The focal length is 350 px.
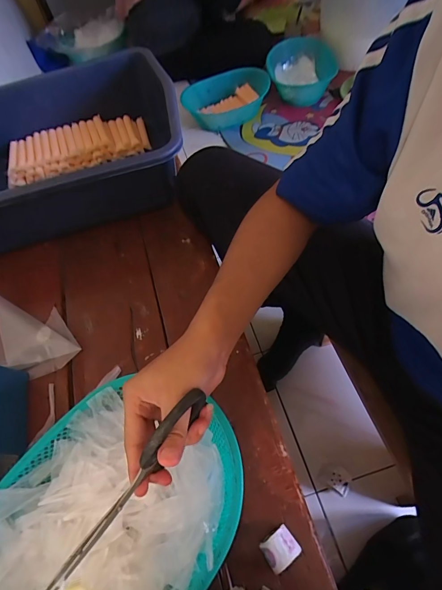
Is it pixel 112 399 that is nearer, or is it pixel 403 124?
pixel 403 124

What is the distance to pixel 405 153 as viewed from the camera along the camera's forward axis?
26.6cm

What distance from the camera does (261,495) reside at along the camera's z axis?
0.430 m

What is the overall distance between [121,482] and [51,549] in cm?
9.0

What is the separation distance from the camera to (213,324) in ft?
1.064

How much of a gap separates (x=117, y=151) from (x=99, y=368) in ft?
1.606

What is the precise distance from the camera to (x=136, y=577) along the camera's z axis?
1.128 feet

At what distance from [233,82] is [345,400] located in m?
1.295

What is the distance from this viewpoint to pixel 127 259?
2.142 ft

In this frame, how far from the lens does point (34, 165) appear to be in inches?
30.24

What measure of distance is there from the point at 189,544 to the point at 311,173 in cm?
40.8

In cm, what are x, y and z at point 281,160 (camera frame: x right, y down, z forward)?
(19.5, -43.5, 113.7)

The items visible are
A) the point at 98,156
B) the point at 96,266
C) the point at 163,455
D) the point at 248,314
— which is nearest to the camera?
the point at 163,455

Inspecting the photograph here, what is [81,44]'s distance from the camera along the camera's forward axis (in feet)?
6.545

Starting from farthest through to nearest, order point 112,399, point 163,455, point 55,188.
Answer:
point 55,188 → point 112,399 → point 163,455

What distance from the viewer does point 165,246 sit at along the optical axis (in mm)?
656

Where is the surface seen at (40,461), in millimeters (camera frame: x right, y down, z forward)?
(-210, 193, 406)

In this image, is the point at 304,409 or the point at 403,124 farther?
the point at 304,409

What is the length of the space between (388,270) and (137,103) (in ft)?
3.133

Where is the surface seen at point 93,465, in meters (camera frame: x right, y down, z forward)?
(-0.145, 0.193, 0.398)

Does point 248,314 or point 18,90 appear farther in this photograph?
point 18,90

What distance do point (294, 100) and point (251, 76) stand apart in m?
0.201

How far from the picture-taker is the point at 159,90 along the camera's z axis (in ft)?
3.381
